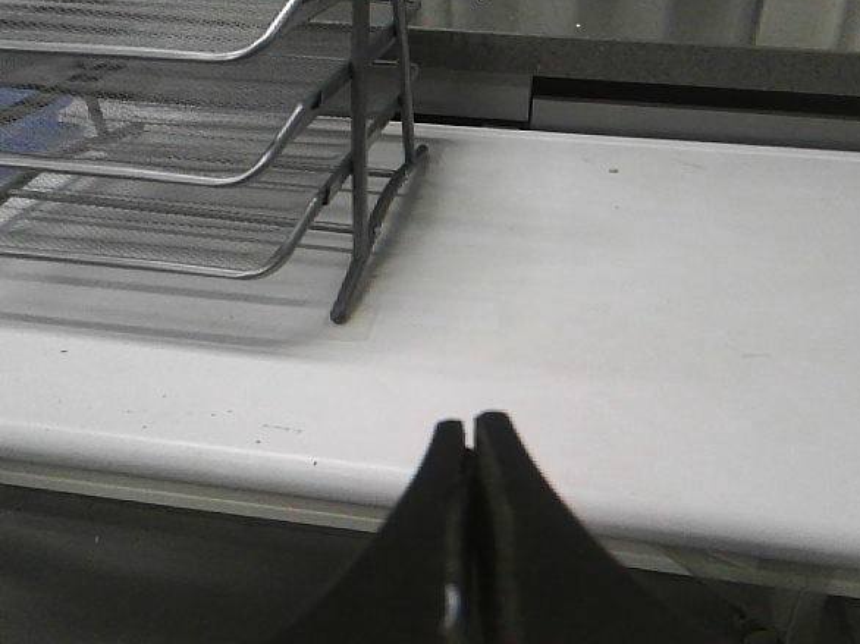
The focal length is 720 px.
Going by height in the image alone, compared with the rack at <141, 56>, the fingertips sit lower.
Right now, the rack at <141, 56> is 32.2cm from the gripper tips.
